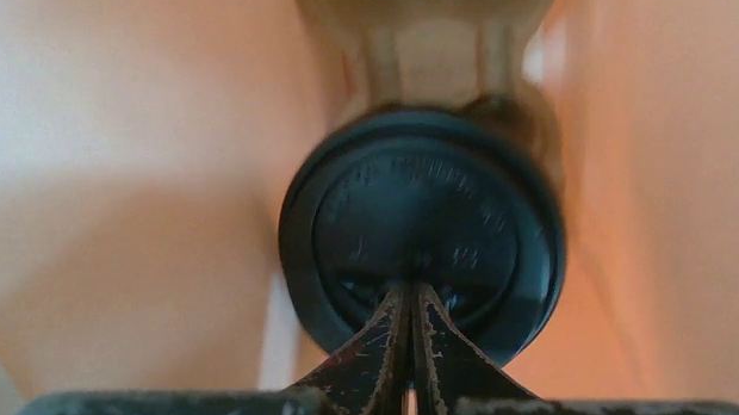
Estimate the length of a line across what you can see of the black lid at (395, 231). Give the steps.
Real size ≈ 8.0 cm
Edge pixels: (281, 223), (562, 244)
Apparent size = √((562 − 281)² + (244 − 223)²) = 282 px
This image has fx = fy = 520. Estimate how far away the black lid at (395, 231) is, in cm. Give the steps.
Distance = focal length × real size ÷ apparent size = 520 × 8.0 ÷ 282 = 14.8 cm
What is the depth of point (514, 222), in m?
0.140
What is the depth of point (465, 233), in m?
0.143
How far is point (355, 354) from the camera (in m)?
0.091
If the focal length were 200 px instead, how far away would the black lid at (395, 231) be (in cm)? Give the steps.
Distance = focal length × real size ÷ apparent size = 200 × 8.0 ÷ 282 = 5.7 cm
